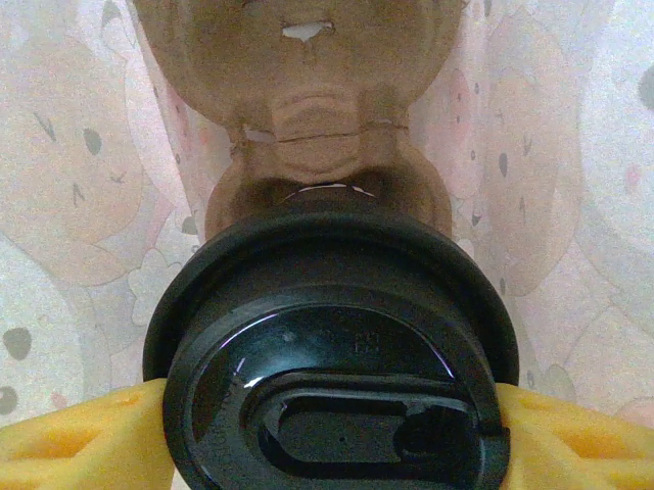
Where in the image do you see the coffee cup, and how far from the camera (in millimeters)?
[327, 347], 73 millimeters

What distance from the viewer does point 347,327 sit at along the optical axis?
2.84 inches

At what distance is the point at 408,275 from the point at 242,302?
0.033 metres

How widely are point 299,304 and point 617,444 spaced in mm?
59

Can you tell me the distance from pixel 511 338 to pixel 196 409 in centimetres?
7.0

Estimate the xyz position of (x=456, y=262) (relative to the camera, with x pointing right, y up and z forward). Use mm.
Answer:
(28, -3, 86)

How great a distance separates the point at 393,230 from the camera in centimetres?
8.4

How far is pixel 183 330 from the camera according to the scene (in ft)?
0.296

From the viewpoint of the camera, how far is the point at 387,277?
0.250ft

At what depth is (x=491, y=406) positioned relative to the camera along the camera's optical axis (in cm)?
7.6

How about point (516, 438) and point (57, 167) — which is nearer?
point (516, 438)

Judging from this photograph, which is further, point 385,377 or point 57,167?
point 57,167

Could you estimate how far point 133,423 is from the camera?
7.2 centimetres

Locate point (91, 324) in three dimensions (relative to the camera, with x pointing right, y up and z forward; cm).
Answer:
(-8.1, -2.6, 13.8)

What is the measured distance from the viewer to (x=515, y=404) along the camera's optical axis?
7.8cm

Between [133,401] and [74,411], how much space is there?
0.033 ft

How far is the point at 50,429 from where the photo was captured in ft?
0.230

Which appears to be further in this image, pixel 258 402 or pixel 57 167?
pixel 57 167

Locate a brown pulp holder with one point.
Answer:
(307, 71)
